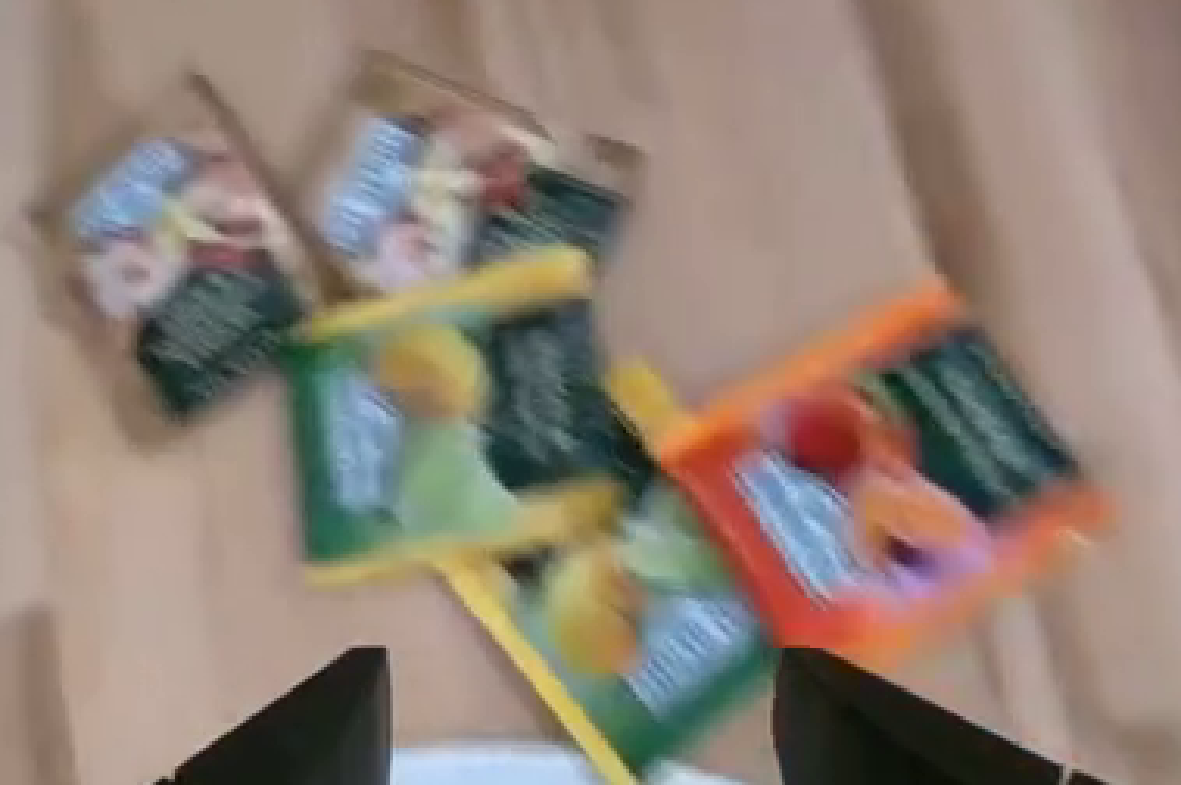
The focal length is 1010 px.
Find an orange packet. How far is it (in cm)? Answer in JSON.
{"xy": [877, 468], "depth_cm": 21.6}
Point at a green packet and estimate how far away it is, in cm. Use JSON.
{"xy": [447, 372], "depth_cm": 23.1}
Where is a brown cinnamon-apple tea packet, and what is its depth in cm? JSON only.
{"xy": [456, 185], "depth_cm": 23.8}
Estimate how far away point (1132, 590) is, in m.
0.210
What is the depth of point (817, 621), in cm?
21.1
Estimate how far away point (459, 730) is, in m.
0.227
